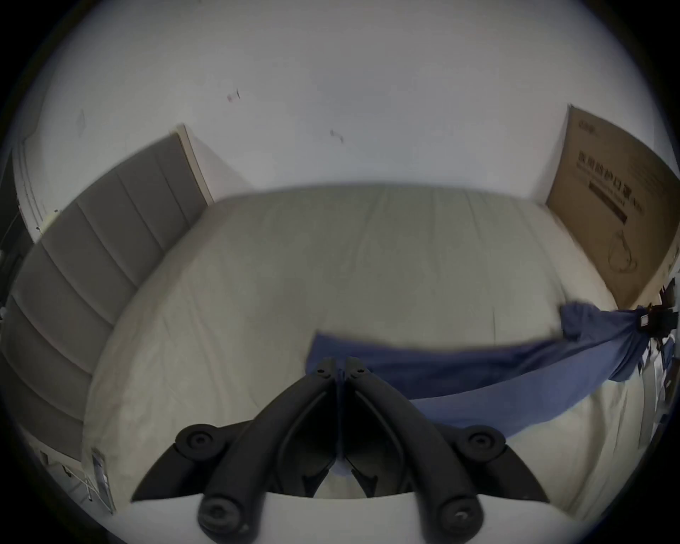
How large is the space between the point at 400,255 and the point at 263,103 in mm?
646

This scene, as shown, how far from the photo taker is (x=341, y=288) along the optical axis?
32.9cm

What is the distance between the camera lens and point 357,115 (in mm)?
496

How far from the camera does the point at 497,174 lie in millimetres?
533

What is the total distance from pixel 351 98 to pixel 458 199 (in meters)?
0.446

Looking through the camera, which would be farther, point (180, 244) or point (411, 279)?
point (180, 244)

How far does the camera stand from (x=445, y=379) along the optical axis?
0.680 ft

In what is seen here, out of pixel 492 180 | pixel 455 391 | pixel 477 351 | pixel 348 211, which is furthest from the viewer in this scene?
pixel 492 180

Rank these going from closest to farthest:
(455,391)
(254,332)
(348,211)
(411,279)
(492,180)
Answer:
(455,391) < (254,332) < (411,279) < (348,211) < (492,180)

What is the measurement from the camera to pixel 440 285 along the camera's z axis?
31.2cm

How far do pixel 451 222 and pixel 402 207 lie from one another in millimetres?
134

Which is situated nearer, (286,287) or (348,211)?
(286,287)

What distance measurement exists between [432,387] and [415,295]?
144 mm

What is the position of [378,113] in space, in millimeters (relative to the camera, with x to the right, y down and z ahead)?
(117, -488, 481)

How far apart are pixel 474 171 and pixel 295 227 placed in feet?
2.104

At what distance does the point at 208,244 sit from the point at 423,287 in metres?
0.541

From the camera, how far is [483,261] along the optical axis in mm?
337

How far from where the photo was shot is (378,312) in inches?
11.49

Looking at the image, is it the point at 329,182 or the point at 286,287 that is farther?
the point at 329,182

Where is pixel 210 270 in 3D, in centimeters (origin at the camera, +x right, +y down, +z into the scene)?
(-29.9, -0.6, 40.1)

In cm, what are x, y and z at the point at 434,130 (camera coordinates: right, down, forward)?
(29.7, -45.2, 48.8)

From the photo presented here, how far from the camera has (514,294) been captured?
27.7 centimetres

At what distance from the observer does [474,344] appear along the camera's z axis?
23.3 cm
